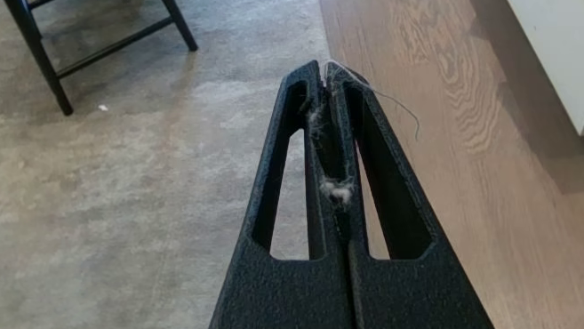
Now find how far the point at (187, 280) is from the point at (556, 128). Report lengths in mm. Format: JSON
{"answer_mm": 918}

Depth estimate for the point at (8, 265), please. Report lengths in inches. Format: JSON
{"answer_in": 53}

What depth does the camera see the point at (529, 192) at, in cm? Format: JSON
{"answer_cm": 127}

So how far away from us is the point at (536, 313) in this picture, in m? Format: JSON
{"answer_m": 1.14}

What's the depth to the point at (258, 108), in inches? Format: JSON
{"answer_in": 59}

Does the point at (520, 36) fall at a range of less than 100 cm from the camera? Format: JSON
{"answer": false}

